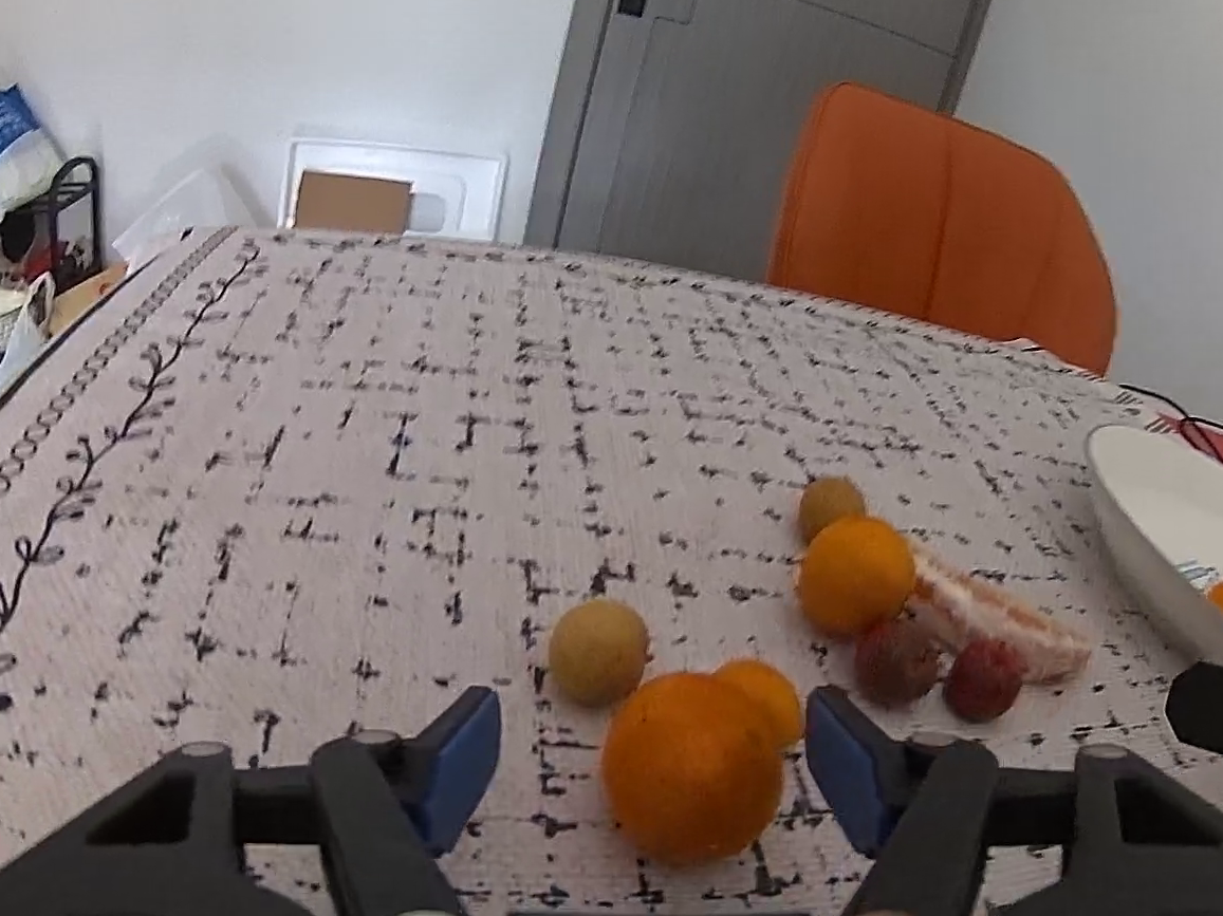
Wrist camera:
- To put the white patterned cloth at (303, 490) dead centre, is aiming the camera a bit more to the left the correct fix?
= yes
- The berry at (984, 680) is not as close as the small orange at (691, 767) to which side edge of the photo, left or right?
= left
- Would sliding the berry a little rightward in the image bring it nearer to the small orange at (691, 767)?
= no
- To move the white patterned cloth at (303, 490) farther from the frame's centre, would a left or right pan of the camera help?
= right
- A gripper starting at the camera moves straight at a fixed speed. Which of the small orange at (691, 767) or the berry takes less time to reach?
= the small orange
